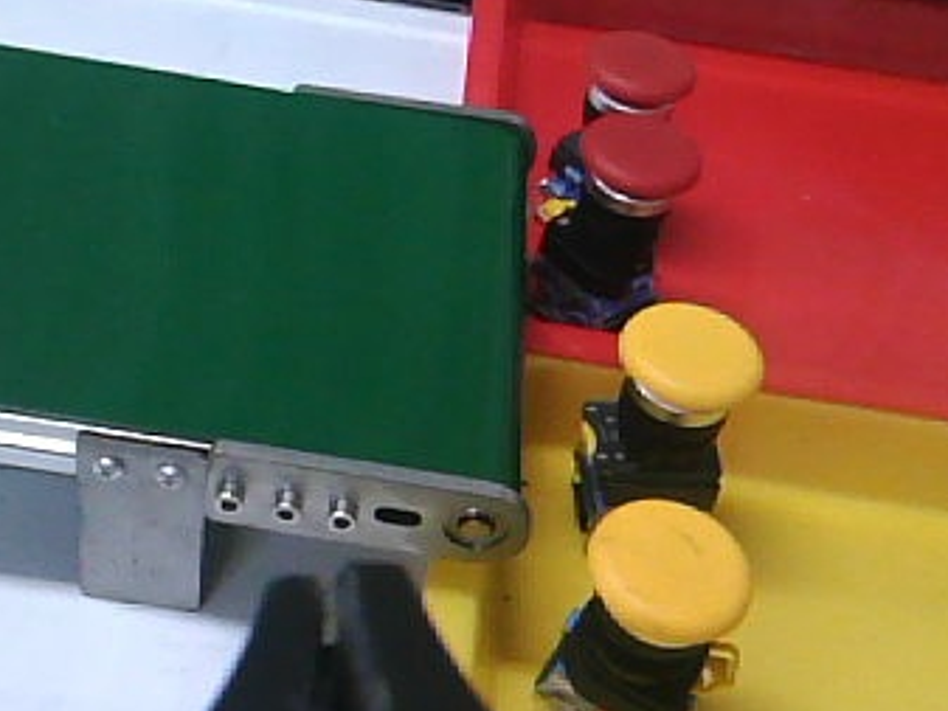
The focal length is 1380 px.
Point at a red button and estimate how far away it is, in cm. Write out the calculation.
Position in the image: (639, 68)
Opposite edges: (588, 56), (692, 82)
Span in pixels = sqrt((692 - 588)**2 + (82 - 56)**2) = 107 px
Physical span ~ 3.5 cm
Depth = focal length * physical span / span in pixels = 1380 * 3.5 / 107 = 45.1 cm
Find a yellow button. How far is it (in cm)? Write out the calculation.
Position in the image: (670, 574)
Opposite edges: (592, 573), (749, 573)
Span in pixels = 749 - 592 = 157 px
Physical span ~ 3.6 cm
Depth = focal length * physical span / span in pixels = 1380 * 3.6 / 157 = 31.6 cm
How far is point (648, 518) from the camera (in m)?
0.329
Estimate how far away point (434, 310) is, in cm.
38.2
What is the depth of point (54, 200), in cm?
39.8
